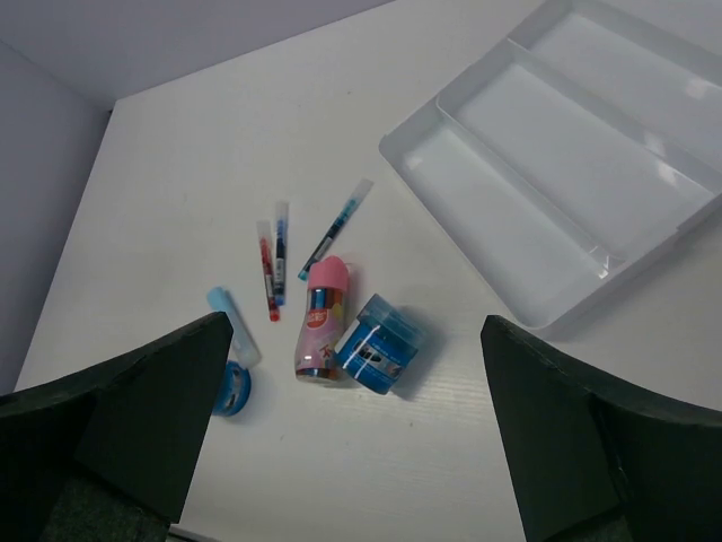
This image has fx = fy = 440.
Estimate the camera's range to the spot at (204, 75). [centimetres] roughly 77.4 centimetres
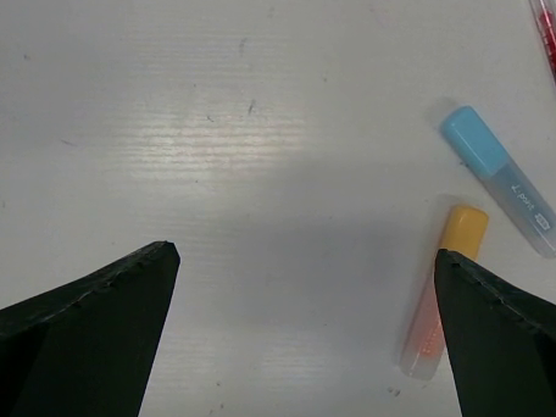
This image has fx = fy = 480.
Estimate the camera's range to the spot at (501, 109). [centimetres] roughly 30.3 centimetres
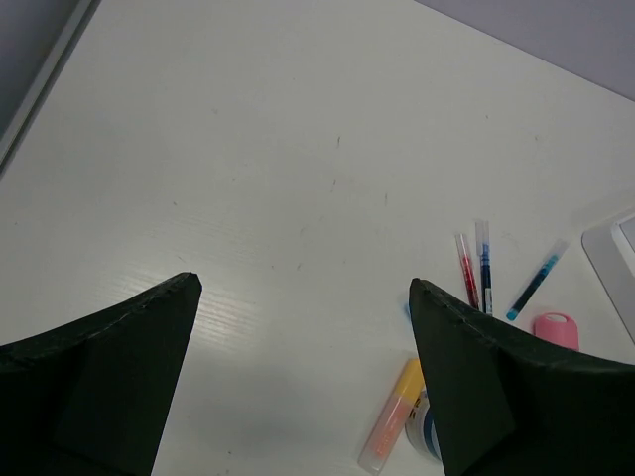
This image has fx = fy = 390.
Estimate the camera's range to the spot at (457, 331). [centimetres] roughly 9.8 centimetres
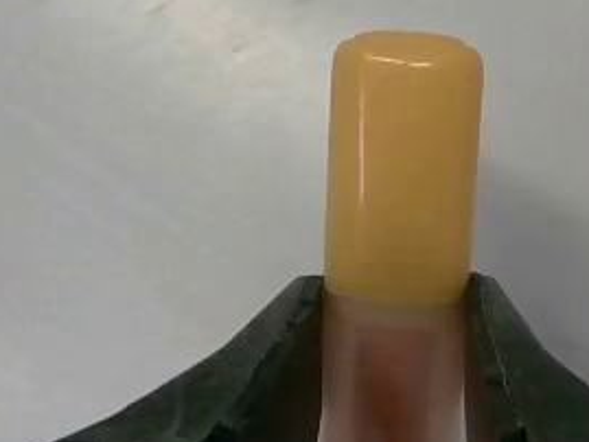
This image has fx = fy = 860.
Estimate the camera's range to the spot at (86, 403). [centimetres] roughly 25.0 centimetres
